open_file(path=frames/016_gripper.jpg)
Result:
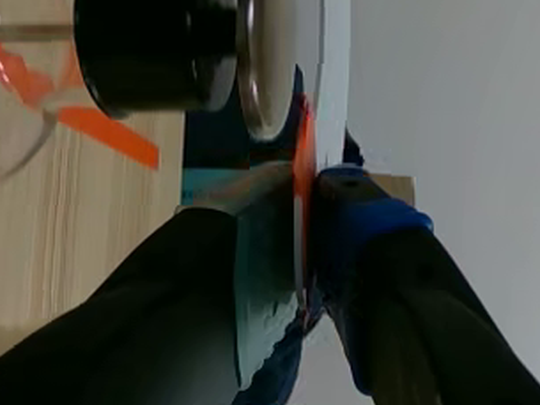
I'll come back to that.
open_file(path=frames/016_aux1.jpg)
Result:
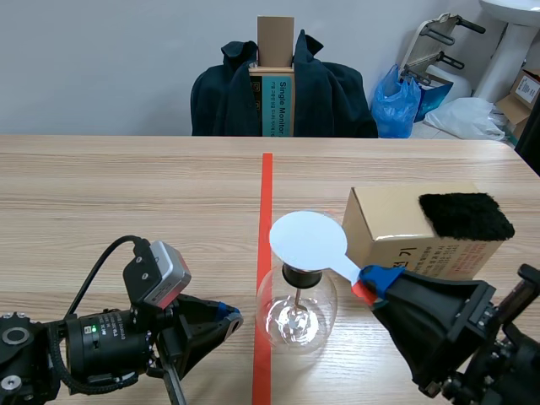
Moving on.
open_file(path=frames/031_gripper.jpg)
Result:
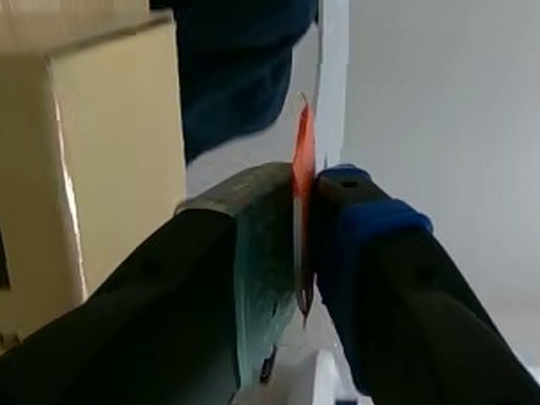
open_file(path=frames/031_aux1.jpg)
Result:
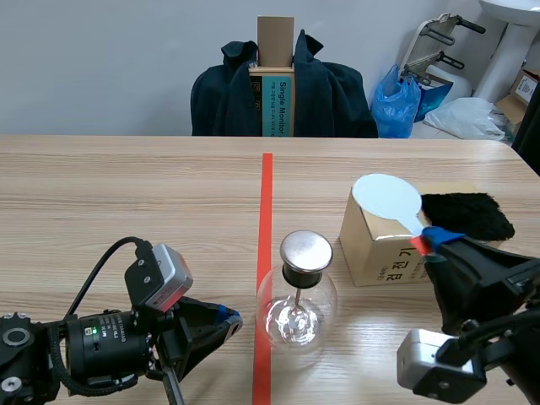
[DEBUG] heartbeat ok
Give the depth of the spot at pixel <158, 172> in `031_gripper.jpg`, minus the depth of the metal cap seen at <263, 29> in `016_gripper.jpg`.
0.092 m
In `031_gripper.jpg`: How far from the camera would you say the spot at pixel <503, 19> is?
1.287 m
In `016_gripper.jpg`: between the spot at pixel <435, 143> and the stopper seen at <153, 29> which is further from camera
the spot at pixel <435, 143>
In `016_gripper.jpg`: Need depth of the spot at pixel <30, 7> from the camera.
0.367 m
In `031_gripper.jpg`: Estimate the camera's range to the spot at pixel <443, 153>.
1.736 m
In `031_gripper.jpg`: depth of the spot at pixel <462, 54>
1.391 m
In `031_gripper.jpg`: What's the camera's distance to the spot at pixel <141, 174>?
0.230 m
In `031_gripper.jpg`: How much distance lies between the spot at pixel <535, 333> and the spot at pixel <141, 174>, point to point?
2.674 m
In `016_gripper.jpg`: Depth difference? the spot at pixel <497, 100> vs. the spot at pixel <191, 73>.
0.940 m
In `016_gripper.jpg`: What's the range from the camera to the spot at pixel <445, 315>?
0.081 m
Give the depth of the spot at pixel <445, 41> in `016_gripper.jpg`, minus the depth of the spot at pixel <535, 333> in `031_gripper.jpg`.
-1.571 m
